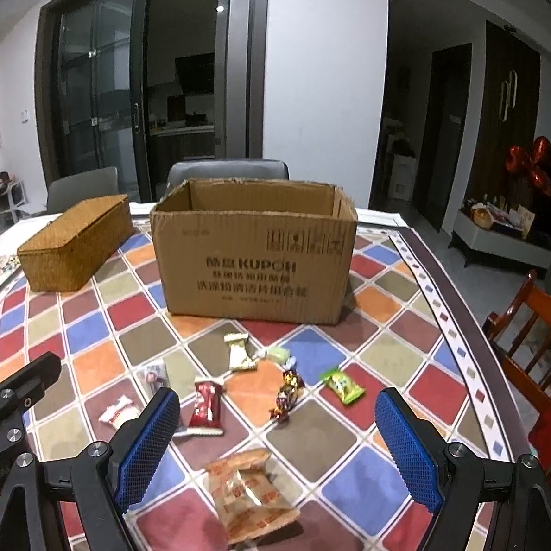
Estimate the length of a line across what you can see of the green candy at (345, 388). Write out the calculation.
Real size ≈ 4.6 cm
Edges: (327, 370), (357, 400)
Apparent size = √((357 - 327)² + (400 - 370)²) = 42 px
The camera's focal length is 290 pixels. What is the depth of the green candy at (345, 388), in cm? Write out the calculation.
Distance = focal length · real size / apparent size = 290 · 4.6 / 42 = 31.8 cm
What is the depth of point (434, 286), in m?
0.462
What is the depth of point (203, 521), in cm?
18.7
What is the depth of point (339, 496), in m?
0.209
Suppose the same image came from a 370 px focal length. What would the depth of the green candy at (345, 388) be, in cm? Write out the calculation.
Distance = focal length · real size / apparent size = 370 · 4.6 / 42 = 40.5 cm
